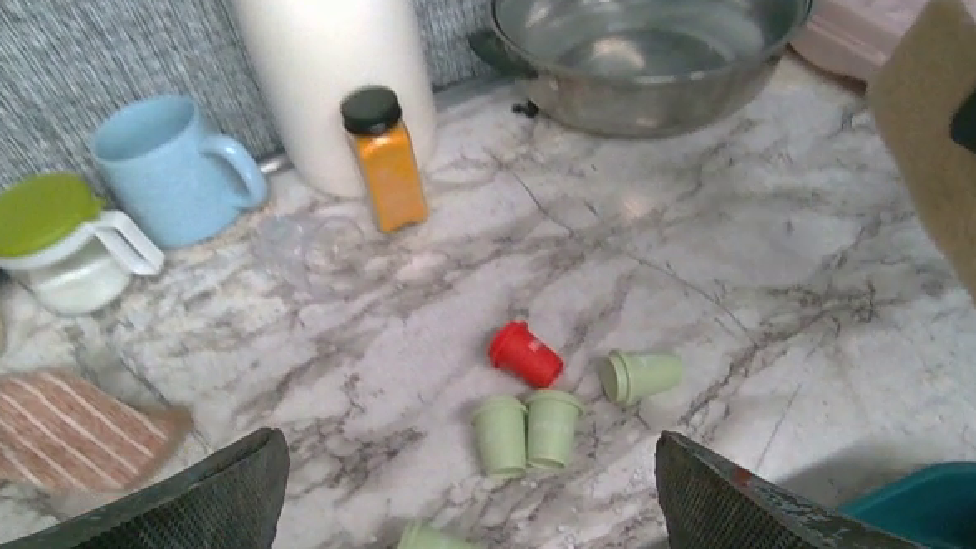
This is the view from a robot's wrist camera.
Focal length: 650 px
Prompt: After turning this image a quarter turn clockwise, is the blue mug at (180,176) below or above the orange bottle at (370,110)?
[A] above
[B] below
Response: [A]

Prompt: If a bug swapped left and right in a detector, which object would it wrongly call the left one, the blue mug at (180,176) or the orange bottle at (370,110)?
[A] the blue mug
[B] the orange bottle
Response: [B]

